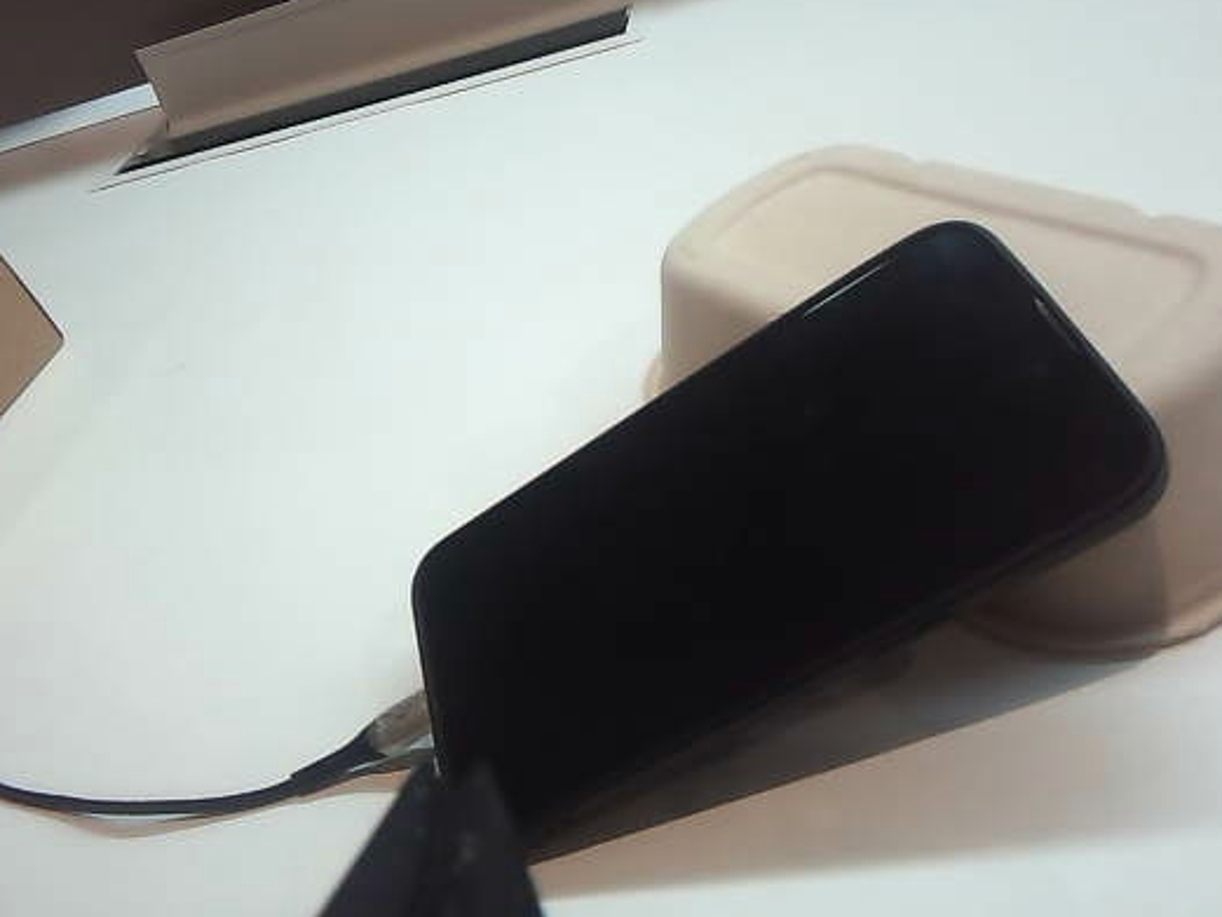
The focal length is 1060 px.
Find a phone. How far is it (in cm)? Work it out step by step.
Pixel: (920, 437)
Edge pixels: (428, 697), (1087, 342)
Apparent size = sqrt((1087 - 428)^2 + (697 - 342)^2) = 749 px
Actual size ≈ 16.4 cm
Distance from the camera = focal length * actual size / apparent size = 1060 * 16.4 / 749 = 23.2 cm
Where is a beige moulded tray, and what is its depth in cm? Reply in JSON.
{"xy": [1180, 301], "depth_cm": 23.2}
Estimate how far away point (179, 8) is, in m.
0.781
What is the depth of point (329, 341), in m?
0.457
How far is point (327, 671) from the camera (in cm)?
29.9
